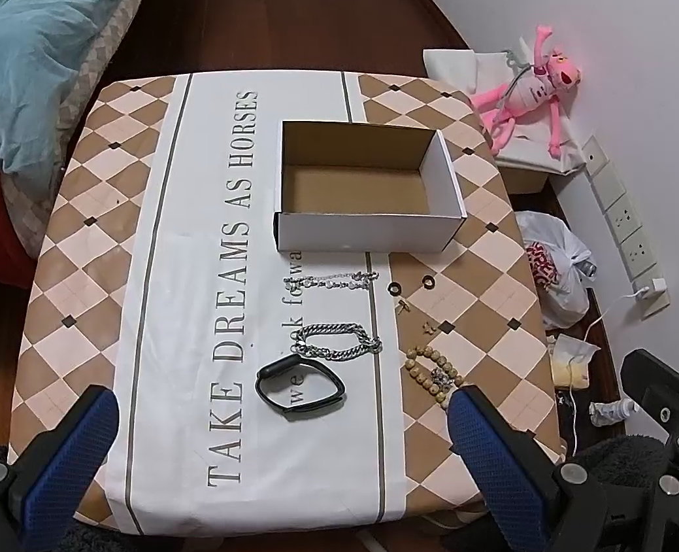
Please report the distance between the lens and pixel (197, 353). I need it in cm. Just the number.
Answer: 34.8
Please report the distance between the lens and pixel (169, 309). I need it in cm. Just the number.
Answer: 36.2
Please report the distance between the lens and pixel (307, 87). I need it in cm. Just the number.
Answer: 52.4
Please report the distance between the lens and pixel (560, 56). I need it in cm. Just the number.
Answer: 78.5
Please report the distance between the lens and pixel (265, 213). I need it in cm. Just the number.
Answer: 42.3
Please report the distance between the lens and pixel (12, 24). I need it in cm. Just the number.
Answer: 33.7
